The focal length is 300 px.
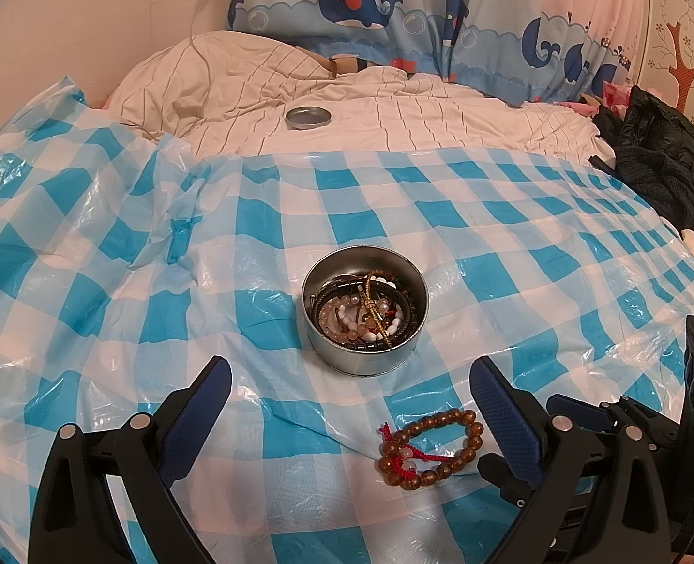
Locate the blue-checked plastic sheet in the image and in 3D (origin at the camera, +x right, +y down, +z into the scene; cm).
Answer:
(109,300), at (-24.7, 2.1, 23.8)

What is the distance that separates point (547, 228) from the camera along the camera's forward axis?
0.349 meters

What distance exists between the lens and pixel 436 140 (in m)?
0.563

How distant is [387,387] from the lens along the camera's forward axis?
8.78 inches

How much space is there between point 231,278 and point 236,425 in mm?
125

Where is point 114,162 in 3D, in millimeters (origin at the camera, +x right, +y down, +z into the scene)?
(-301, -152, 275)

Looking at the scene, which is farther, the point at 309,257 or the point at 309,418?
the point at 309,257

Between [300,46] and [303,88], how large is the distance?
0.279 m

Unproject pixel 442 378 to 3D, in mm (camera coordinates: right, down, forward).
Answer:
(75, 77, 220)

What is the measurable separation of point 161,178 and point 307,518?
0.365 meters

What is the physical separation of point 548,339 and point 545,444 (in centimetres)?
20.9

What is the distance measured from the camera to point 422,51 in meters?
0.765

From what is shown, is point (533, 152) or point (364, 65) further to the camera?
point (364, 65)

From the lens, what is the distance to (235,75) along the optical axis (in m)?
0.630

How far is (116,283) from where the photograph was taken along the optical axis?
0.822 ft

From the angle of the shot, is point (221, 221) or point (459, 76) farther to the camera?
point (459, 76)

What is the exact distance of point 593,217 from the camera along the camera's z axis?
38.1 cm

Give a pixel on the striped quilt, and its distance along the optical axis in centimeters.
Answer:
(399,126), 59.0 centimeters

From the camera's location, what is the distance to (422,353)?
239mm
